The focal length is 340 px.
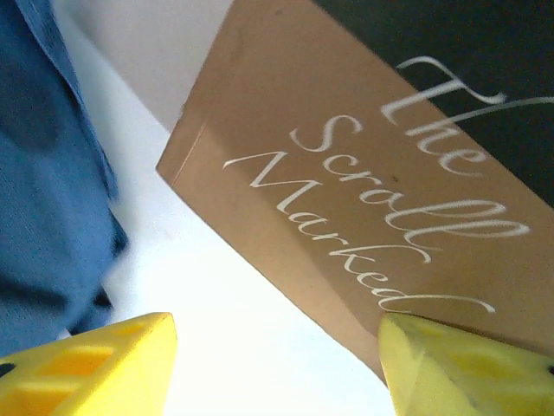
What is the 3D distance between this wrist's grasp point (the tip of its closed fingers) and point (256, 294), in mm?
34

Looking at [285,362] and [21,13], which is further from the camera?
[285,362]

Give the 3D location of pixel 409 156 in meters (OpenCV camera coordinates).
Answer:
(0.026, -0.010, 0.066)

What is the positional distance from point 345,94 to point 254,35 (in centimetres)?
2.3

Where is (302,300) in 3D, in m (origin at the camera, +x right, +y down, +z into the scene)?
(0.008, 0.027, 0.100)

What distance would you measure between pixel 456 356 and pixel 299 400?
0.093m

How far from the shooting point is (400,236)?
0.248 ft

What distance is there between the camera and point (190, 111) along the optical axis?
88mm

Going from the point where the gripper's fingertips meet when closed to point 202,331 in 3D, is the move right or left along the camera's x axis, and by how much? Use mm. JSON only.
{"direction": "left", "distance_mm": 34}

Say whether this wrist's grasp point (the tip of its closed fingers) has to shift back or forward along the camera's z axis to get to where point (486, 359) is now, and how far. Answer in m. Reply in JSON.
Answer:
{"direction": "back", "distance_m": 0.024}

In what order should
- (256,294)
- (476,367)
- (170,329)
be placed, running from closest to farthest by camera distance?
(476,367) < (170,329) < (256,294)

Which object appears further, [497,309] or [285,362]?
[285,362]

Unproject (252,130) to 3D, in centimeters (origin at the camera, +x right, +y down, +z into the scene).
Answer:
(-0.6, -1.9, 8.1)

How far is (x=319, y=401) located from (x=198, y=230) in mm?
85

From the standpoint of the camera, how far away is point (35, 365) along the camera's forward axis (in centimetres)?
6.4

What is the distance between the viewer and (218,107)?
8.3cm

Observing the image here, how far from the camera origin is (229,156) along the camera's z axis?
0.289ft

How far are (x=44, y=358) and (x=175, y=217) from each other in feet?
0.226

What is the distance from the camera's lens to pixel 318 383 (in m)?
0.132

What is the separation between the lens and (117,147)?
12.8cm

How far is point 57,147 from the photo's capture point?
0.366 feet

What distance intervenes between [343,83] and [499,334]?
0.064 meters

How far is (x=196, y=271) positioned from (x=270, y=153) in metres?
0.075

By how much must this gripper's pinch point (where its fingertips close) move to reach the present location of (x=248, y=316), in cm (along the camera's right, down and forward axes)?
(-1.2, 1.0, 4.1)

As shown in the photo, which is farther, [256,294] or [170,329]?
[256,294]

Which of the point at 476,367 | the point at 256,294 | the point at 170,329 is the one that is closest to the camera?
the point at 476,367

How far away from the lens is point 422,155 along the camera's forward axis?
0.065 meters
